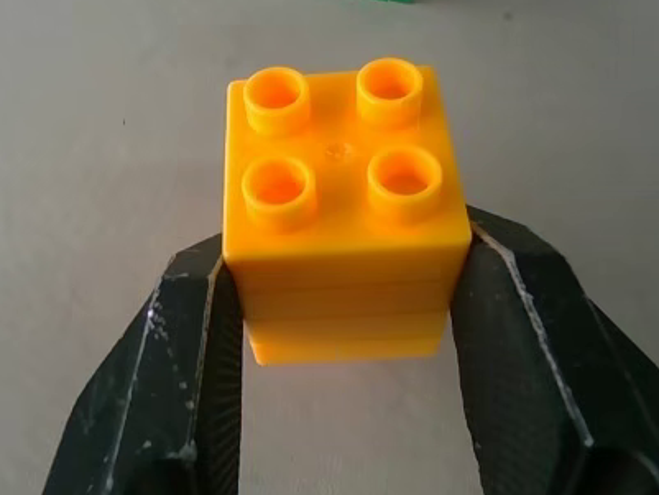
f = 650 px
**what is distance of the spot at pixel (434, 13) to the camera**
160 mm.

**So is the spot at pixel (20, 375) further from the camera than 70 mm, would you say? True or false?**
True.

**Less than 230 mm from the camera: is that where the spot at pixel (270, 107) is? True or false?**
True.

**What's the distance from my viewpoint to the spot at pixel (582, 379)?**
65 mm.

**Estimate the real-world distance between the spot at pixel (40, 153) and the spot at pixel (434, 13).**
99 mm.

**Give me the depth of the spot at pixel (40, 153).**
136 mm.

